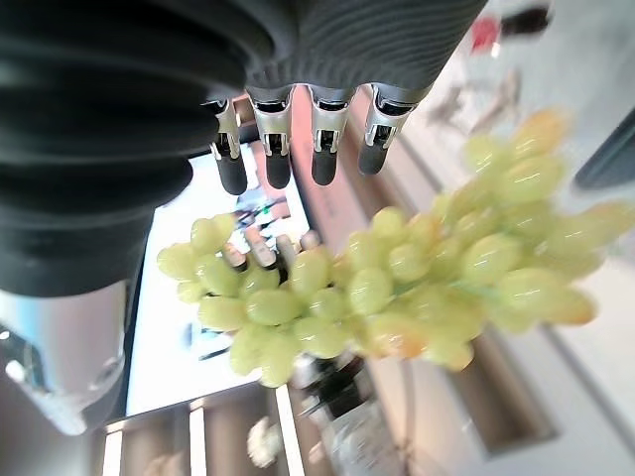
Estimate the true distance between the spot at pixel x=330, y=326 and the spot at pixel x=505, y=287. -> ~9.2 cm
How far off is the spot at pixel x=330, y=326 from whoever took this picture? -> ~18.1 cm
Which one is less deep in the scene, the spot at pixel x=505, y=287 or the spot at pixel x=449, y=221? -> the spot at pixel x=505, y=287
I'm trying to figure out if the spot at pixel x=480, y=106 or the spot at pixel x=455, y=274 is closer to the camera. Which? -> the spot at pixel x=455, y=274
Estimate depth: the spot at pixel x=546, y=103. -> ~59.2 cm
I need the actual distance from the spot at pixel x=449, y=221 to the spot at pixel x=546, y=103, not the on-screen one. -> ~60.5 cm
